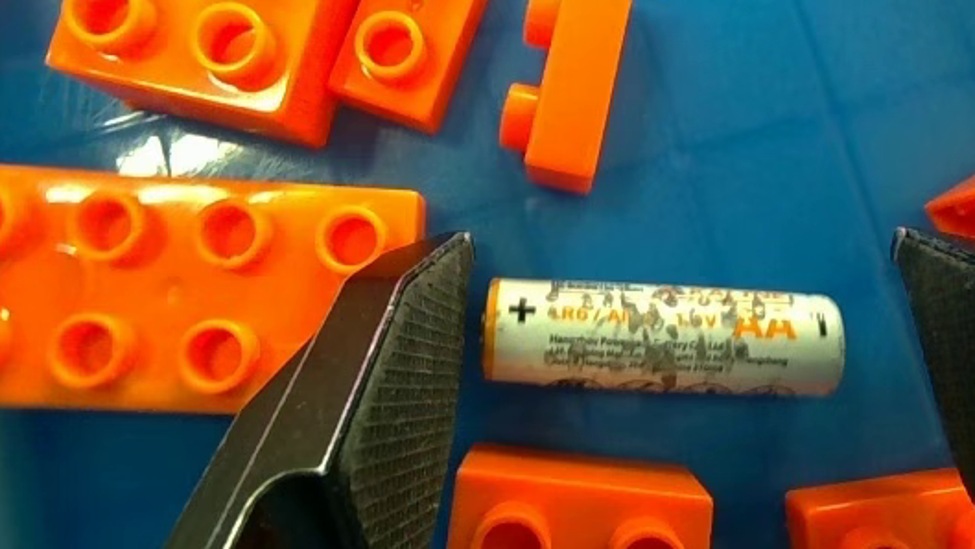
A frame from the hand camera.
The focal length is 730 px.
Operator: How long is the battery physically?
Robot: 4.9 cm
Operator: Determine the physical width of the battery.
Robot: 1.5 cm
